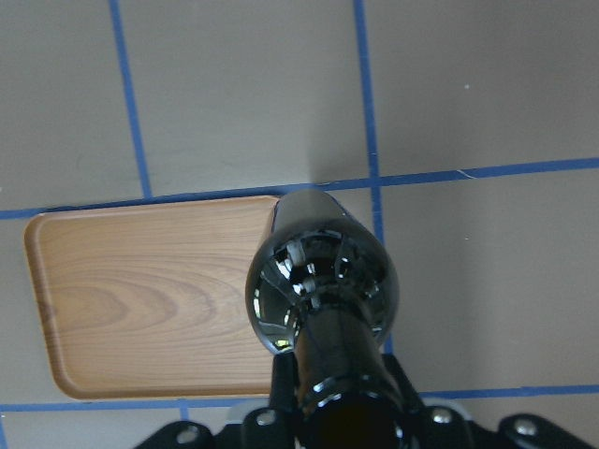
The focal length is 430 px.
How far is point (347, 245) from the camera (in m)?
0.196
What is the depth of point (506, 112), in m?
0.423
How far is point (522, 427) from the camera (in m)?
0.105
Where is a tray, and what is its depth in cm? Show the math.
Location: (140, 284)
Endpoints: (149, 205), (159, 395)
Apparent span = sqrt((159 - 149)**2 + (395 - 205)**2) = 190 px
True span ~ 22.6 cm
Distance = focal length * true span / apparent span = 430 * 22.6 / 190 = 51.1 cm
